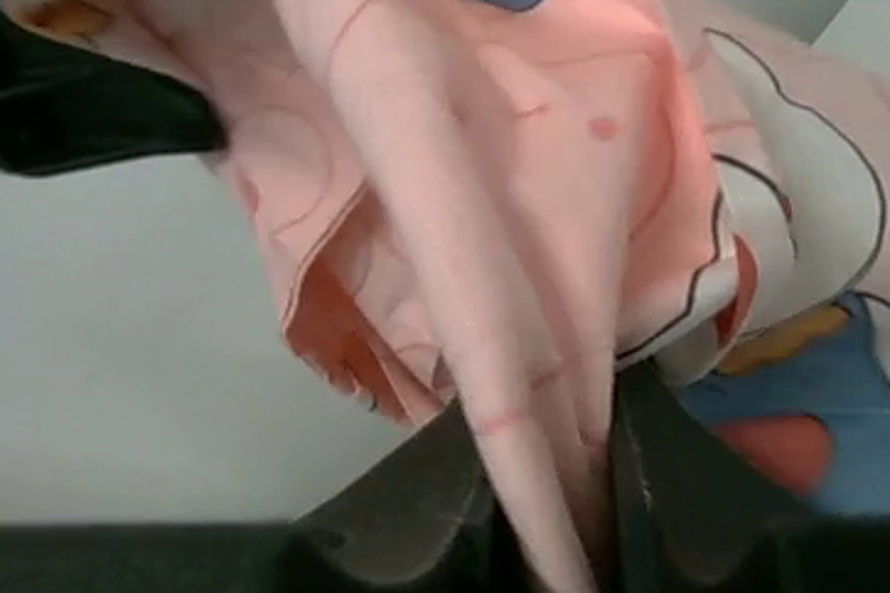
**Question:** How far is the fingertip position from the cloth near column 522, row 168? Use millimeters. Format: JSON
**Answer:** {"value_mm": 40}

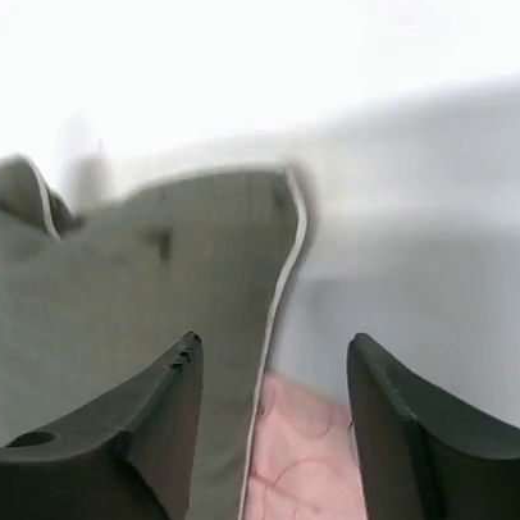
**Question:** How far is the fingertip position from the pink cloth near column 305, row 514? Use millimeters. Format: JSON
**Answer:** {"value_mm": 115}

